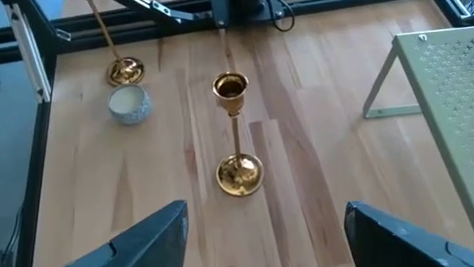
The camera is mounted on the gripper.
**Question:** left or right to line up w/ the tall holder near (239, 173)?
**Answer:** The side of the gripper that the tall holder near (239, 173) is on is the left.

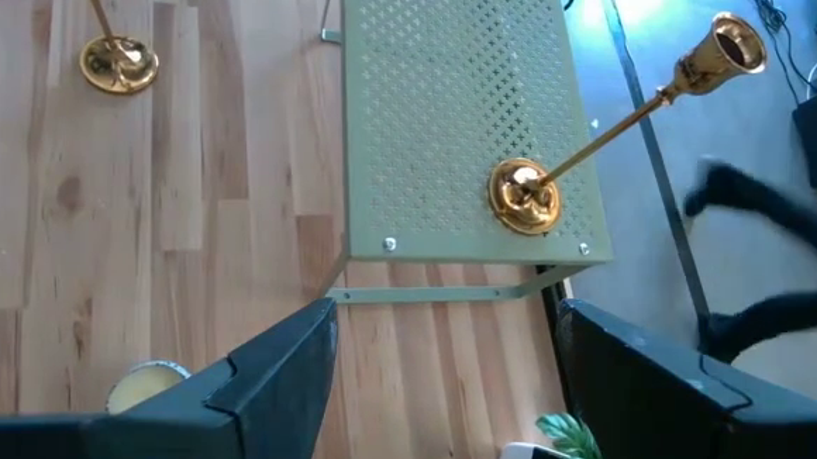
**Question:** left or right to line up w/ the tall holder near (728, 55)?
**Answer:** The side of the gripper that the tall holder near (728, 55) is on is the right.

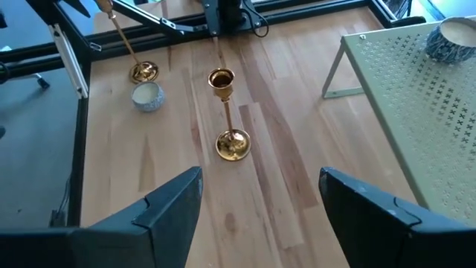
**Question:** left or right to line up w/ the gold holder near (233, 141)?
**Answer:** The side of the gripper that the gold holder near (233, 141) is on is the left.

